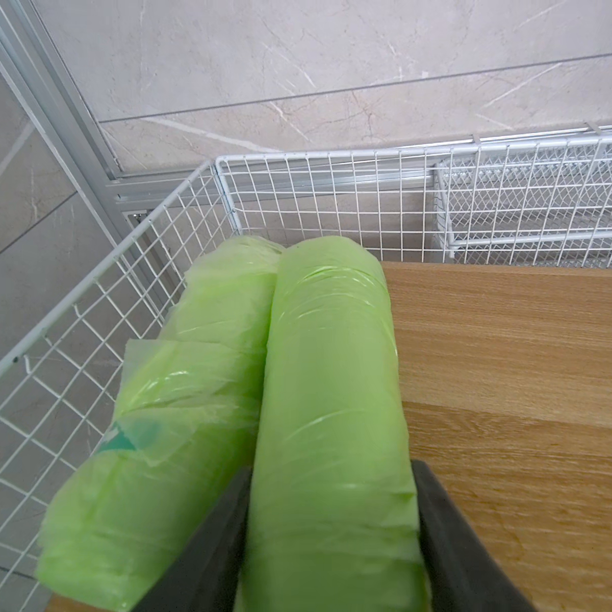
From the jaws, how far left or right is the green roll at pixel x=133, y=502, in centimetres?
Left 5.2 cm
